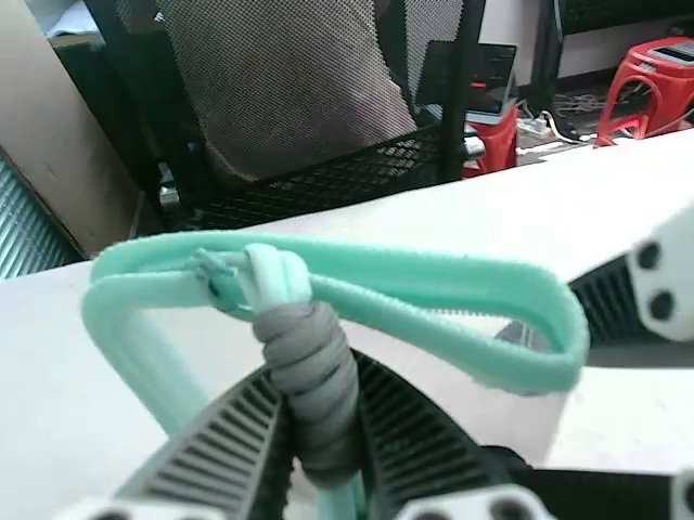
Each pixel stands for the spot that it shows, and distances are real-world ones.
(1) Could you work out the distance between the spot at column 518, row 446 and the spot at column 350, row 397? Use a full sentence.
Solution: A straight line from the spot at column 518, row 446 to the spot at column 350, row 397 would be 21.7 cm long.
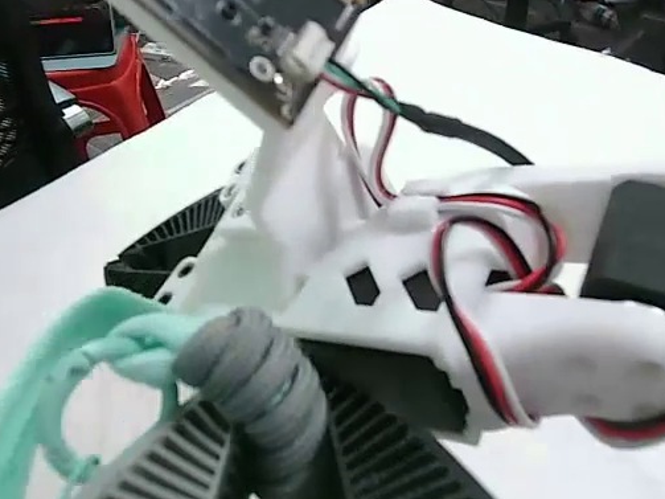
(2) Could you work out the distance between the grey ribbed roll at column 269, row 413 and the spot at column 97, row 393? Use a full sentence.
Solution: A straight line from the grey ribbed roll at column 269, row 413 to the spot at column 97, row 393 would be 25.5 cm long.
